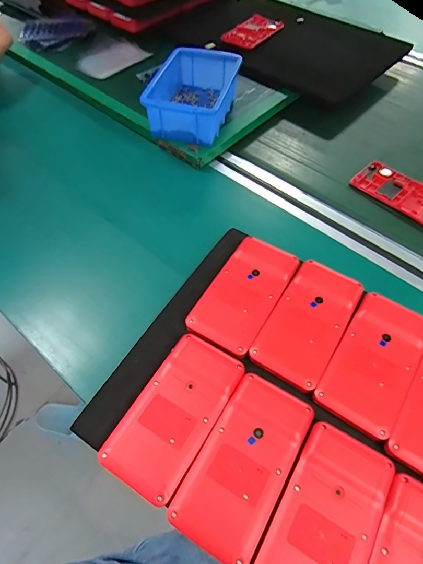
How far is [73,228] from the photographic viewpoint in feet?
1.89

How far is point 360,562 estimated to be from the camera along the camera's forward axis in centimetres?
23.5

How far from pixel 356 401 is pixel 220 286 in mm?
151

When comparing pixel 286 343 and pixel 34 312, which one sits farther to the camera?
pixel 34 312

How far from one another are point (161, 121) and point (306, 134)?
21.3 centimetres

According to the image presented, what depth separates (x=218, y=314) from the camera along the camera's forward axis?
0.33 meters

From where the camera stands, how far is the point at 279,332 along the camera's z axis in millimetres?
326

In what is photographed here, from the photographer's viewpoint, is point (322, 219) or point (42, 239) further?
point (42, 239)

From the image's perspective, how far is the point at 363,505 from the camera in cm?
25.1

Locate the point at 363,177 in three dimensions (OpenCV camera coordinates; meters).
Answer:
(0.196, -0.134, 0.476)

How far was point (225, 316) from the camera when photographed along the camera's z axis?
33.2cm

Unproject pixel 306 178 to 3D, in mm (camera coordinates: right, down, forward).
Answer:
(126, -137, 488)

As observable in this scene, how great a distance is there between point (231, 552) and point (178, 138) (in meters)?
0.44

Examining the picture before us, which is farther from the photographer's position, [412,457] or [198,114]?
[198,114]

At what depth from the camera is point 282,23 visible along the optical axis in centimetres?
66.8

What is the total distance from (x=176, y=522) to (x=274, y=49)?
26.76 inches

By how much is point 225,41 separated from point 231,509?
667mm

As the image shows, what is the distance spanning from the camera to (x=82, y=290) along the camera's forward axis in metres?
0.62

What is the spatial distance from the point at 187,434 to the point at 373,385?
0.506 feet

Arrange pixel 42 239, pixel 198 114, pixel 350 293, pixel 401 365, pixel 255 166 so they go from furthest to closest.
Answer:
pixel 42 239, pixel 255 166, pixel 198 114, pixel 350 293, pixel 401 365

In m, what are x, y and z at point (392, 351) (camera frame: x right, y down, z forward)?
(0.154, 0.059, 0.313)

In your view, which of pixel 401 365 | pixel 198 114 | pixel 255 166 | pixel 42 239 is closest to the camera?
pixel 401 365

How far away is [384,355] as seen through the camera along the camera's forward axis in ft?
1.02
